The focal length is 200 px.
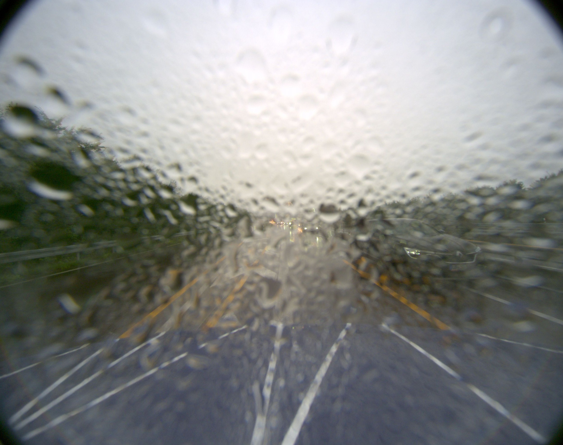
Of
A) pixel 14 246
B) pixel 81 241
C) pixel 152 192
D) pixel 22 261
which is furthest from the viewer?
pixel 152 192

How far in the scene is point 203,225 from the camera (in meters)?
36.1

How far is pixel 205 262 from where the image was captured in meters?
8.51

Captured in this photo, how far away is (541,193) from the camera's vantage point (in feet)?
96.4

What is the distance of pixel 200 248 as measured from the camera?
116ft

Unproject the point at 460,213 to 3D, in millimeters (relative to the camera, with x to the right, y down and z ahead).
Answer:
(37666, -2401, 41901)

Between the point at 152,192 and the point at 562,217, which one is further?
the point at 562,217

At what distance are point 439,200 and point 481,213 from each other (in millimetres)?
11947

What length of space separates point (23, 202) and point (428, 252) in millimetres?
16450

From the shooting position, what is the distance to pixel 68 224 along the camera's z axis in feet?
38.2

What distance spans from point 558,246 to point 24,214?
2545 centimetres

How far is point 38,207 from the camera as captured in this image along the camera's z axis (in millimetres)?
10488

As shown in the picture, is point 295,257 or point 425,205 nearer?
point 295,257

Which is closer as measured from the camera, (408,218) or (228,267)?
(228,267)

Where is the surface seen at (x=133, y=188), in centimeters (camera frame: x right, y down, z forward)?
(-1255, -308, 1664)

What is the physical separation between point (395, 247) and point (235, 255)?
24.0ft

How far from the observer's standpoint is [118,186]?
16672mm

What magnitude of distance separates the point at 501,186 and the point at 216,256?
165ft

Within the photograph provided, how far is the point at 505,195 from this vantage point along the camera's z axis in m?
34.1

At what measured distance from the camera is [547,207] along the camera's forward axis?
94.5ft

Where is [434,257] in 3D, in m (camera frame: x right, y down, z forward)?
(3.71, 0.80, 4.83)

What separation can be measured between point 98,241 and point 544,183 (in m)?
55.7

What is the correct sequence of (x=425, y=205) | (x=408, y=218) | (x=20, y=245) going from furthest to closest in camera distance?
(x=408, y=218)
(x=425, y=205)
(x=20, y=245)
